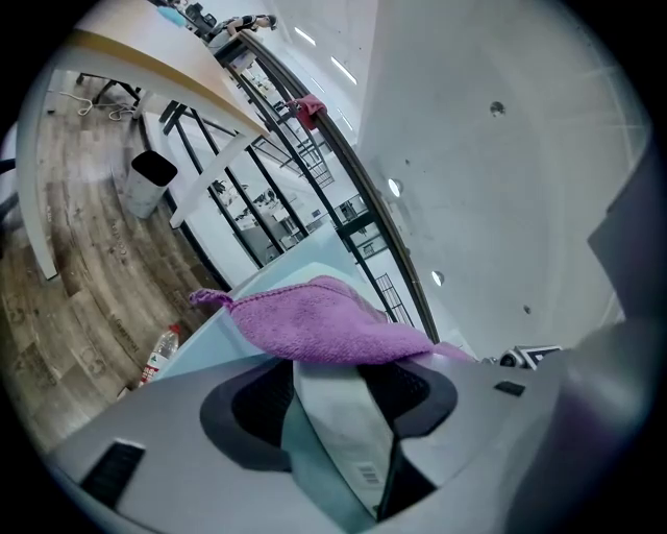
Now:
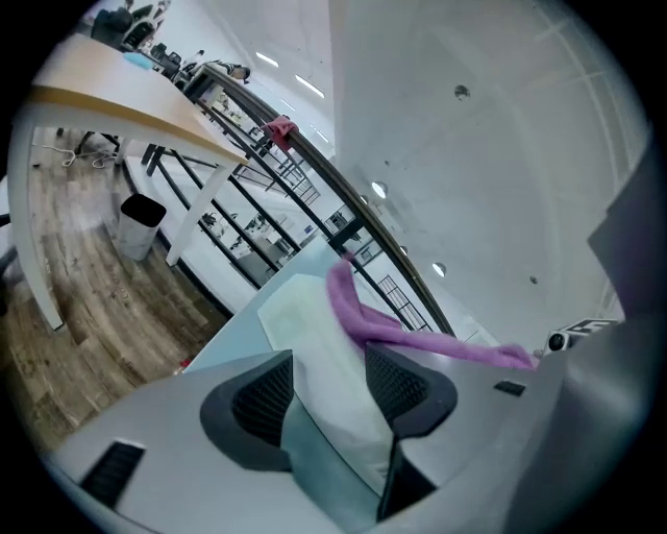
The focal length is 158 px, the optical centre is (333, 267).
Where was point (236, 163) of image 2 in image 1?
[257, 134]
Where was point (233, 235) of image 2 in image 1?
[241, 206]
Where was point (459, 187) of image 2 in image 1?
[474, 201]
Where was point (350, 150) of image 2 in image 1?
[373, 142]
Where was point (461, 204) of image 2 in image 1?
[472, 219]
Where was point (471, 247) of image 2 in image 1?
[473, 263]
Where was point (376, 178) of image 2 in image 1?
[393, 175]
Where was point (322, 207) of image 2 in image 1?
[334, 193]
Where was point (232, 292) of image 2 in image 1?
[232, 263]
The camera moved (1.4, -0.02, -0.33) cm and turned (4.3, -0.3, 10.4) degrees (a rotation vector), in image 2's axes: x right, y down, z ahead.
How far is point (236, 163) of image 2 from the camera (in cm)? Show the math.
In image 1: (257, 134)
Lens distortion: too large to triangulate
Estimated depth ≈ 55.5 cm
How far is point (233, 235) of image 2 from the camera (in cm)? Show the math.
In image 1: (241, 206)
Lens distortion: too large to triangulate
Estimated depth ≈ 354.7 cm
